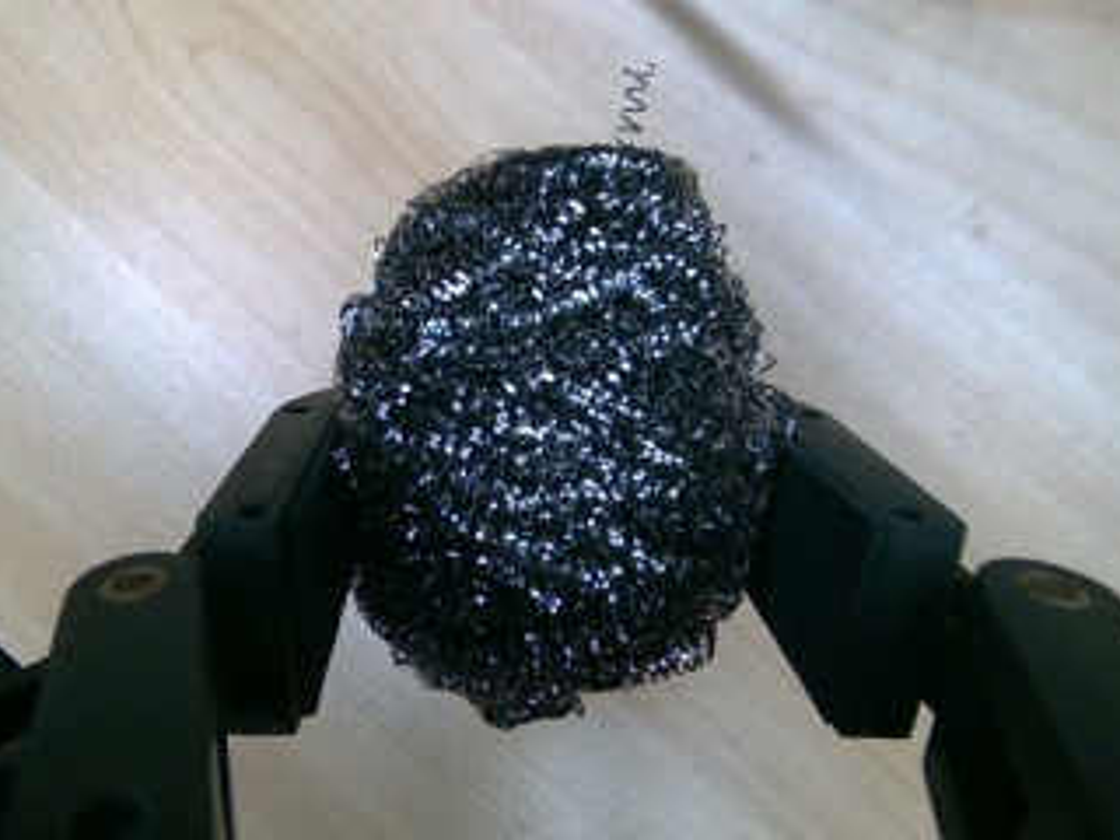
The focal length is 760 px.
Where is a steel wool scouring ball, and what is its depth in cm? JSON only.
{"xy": [568, 428], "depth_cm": 7.0}
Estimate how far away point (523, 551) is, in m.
0.070
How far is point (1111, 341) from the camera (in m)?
0.151
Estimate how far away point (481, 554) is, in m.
0.071
